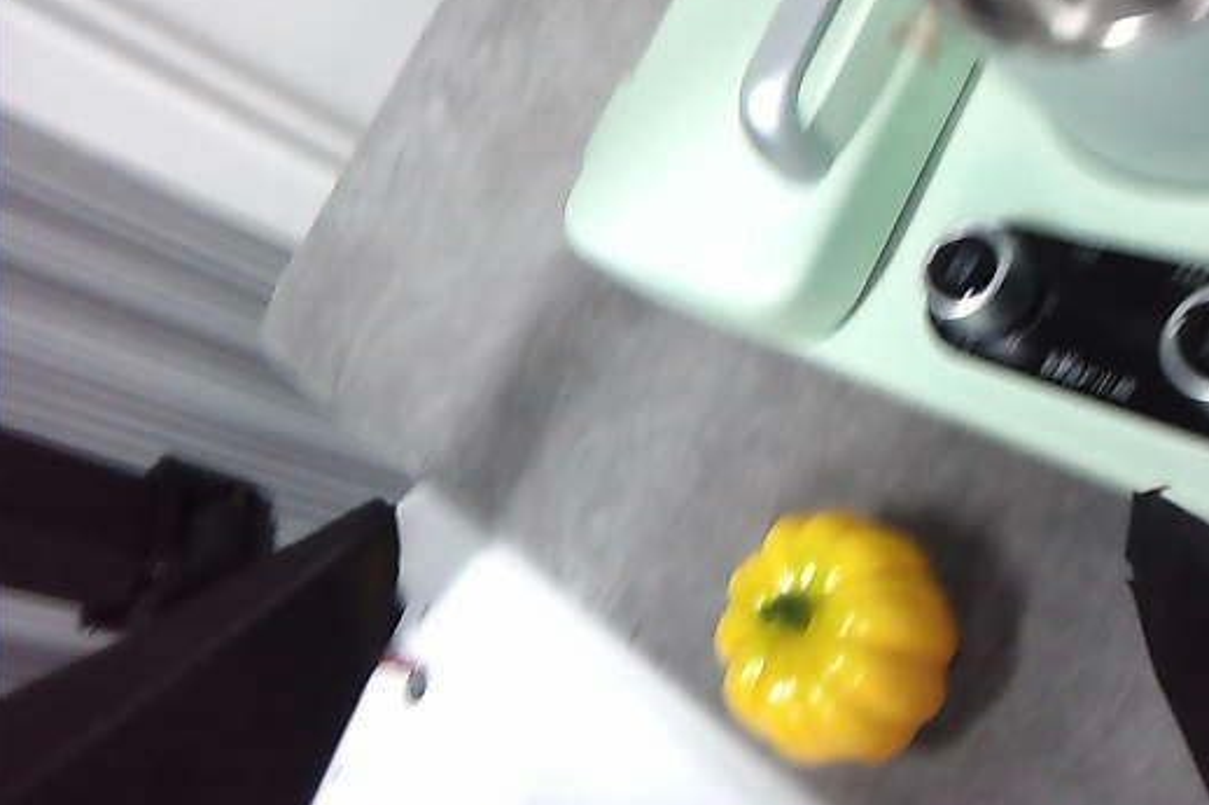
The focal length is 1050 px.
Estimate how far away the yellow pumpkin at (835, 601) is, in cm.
33.2
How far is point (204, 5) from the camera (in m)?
1.41
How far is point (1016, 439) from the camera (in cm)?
33.0
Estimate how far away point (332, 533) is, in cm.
11.0
